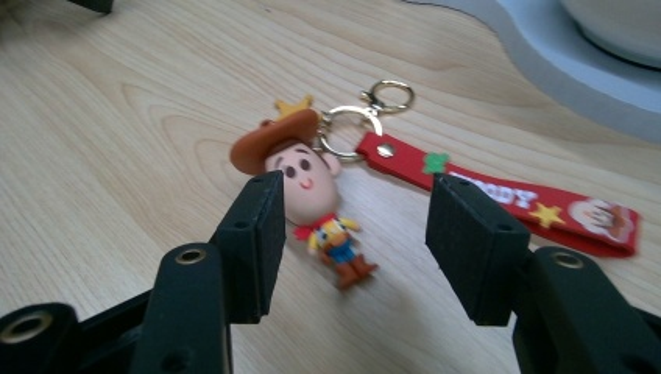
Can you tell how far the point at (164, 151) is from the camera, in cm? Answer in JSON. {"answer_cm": 17.0}
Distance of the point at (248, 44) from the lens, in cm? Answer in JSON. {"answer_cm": 21.6}
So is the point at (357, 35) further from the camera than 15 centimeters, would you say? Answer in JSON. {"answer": true}
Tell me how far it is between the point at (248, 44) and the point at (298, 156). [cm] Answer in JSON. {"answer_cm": 12.1}
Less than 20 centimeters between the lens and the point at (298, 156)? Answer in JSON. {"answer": true}
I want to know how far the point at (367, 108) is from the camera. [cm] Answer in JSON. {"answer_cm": 17.6}
